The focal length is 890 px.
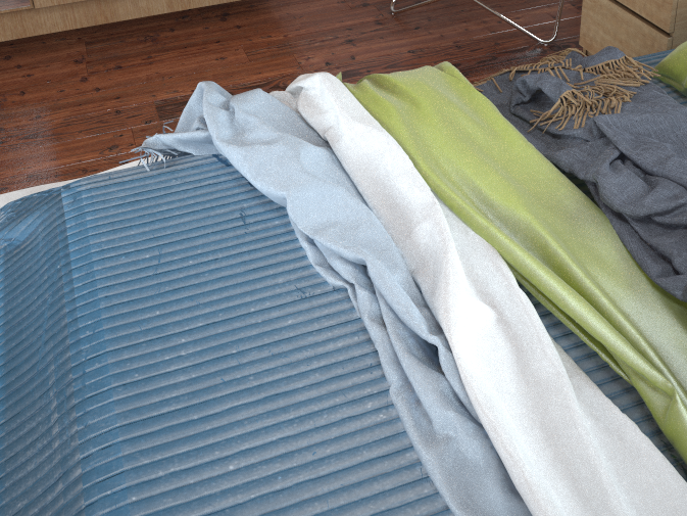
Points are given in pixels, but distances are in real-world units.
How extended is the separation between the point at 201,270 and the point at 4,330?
0.38m

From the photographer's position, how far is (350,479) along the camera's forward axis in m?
1.32

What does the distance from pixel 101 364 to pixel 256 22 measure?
6.40 ft

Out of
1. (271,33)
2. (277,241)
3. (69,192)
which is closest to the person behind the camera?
(277,241)

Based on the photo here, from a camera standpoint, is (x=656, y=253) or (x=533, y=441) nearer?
(x=533, y=441)

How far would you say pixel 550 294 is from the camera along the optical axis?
57.8 inches

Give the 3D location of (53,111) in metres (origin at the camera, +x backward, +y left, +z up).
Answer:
(-2.73, 0.90, 0.44)

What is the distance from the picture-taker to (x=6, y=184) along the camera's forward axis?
96.1 inches

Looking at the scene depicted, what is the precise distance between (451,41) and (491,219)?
4.92ft

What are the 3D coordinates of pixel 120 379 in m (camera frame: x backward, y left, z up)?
(-1.47, 0.35, -0.18)

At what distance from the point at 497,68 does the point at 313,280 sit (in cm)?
146

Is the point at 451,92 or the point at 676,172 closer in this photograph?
the point at 676,172

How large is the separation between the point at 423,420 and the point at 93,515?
0.47 metres

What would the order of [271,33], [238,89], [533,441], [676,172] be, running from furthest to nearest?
[271,33] > [238,89] > [676,172] > [533,441]

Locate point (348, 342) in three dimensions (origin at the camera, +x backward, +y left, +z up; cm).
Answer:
(-151, -1, -13)

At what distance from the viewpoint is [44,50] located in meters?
3.07

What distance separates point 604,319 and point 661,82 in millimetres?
939

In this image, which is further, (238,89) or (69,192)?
(238,89)

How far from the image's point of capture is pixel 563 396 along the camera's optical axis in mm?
1326

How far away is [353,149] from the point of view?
181cm

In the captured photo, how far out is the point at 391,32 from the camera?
3063 mm

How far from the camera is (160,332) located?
5.08ft

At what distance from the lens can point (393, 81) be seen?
6.50 feet
